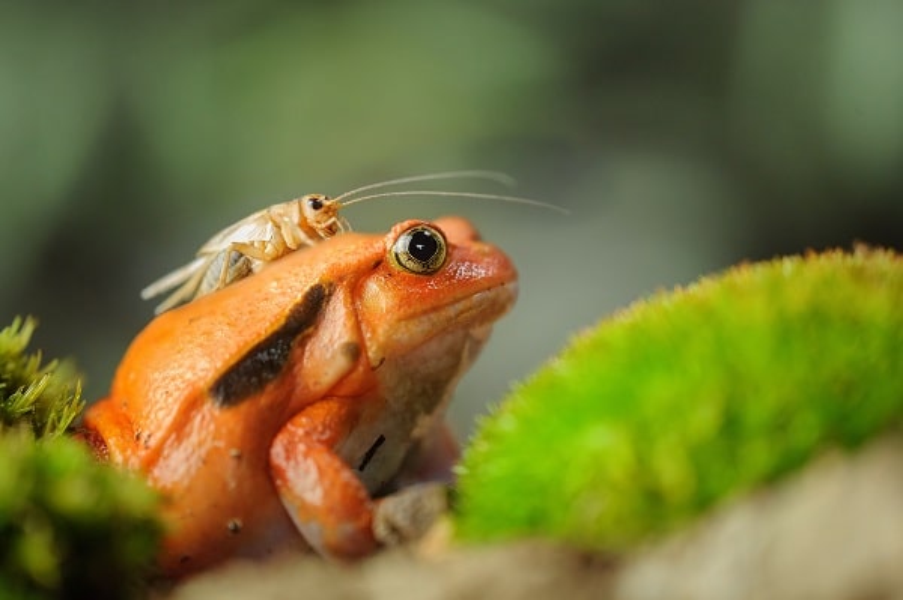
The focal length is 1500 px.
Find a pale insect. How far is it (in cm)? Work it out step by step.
Location: (289, 235)
Endpoints: (142, 292), (503, 175)
Size in the image = √((503 - 142)² + (292 - 175)²) = 379 px
Real size ≈ 5.7 cm
Depth = focal length · real size / size in the image = 1500 · 5.7 / 379 = 22.6 cm
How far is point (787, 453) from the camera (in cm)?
15.7
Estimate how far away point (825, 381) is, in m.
0.159
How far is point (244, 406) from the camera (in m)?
0.196
